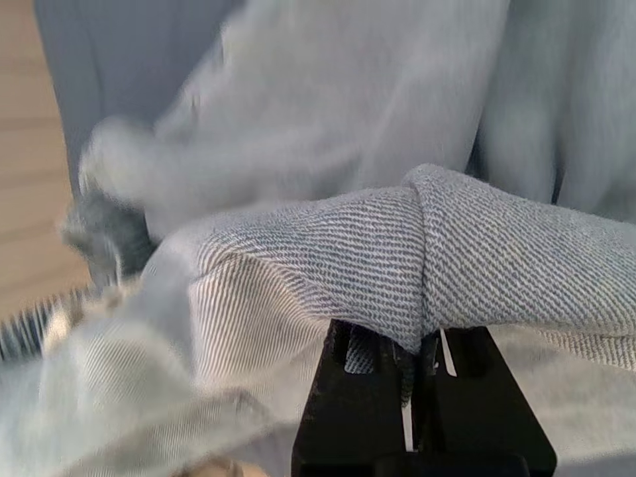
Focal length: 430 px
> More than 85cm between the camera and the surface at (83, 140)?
no
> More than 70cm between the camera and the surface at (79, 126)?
no
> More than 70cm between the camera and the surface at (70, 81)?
no
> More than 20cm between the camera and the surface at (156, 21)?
yes
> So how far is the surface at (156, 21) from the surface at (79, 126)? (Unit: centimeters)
13.6cm
